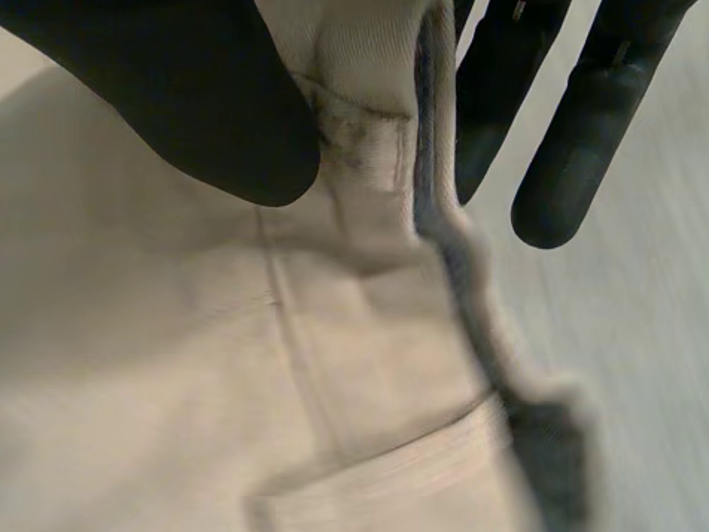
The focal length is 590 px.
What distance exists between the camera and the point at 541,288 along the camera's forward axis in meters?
0.613

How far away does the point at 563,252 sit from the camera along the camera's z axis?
0.608 m

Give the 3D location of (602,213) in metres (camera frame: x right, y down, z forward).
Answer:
(0.256, -0.054, 0.596)

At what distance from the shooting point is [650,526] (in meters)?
0.545

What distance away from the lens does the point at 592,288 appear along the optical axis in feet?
1.943

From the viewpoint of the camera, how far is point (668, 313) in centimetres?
55.9

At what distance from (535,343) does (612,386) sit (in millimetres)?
83

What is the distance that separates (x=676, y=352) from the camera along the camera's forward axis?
55.3 cm

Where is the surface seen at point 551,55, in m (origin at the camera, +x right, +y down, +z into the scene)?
(0.222, -0.236, 0.639)

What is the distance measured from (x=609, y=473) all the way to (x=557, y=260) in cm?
21.1

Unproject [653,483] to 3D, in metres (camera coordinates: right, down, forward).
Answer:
(0.277, 0.202, 0.549)

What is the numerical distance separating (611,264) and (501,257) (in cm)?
11.2

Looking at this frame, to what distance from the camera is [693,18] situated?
0.581 m

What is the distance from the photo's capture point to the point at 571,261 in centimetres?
60.4

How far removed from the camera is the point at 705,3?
1.895ft

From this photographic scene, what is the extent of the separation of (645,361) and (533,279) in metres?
0.132
